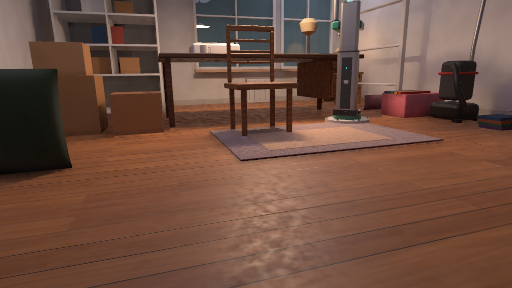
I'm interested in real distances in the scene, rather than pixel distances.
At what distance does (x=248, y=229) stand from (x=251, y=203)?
22.3 centimetres

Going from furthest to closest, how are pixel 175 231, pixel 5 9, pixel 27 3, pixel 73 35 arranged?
1. pixel 73 35
2. pixel 27 3
3. pixel 5 9
4. pixel 175 231

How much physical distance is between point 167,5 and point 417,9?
4051 mm

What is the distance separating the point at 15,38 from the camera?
3423mm

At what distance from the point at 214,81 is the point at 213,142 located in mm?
3643

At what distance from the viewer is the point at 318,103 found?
15.320ft

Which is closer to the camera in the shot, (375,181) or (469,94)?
(375,181)

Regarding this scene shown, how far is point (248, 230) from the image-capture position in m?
1.063

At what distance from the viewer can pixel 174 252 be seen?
0.937 m

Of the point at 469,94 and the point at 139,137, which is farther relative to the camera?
the point at 469,94

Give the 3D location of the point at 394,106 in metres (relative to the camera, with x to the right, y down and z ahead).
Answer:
(1.717, -0.465, 3.794)

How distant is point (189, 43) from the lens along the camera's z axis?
18.429 ft

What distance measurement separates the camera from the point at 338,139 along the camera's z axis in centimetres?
241.9

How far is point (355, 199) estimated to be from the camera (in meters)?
1.311

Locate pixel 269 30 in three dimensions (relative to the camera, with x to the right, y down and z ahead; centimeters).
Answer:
(13.1, -110.1, 296.9)

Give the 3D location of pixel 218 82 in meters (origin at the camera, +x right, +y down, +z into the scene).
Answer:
(-0.726, -1.191, 5.926)

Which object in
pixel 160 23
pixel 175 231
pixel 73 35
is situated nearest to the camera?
pixel 175 231

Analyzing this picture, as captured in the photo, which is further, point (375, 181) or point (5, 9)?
point (5, 9)

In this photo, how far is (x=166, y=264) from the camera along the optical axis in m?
0.877

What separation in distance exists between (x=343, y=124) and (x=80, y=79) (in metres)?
2.565

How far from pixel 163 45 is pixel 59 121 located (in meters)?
4.122

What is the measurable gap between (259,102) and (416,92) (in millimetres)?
3046

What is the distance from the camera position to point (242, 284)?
31.02 inches
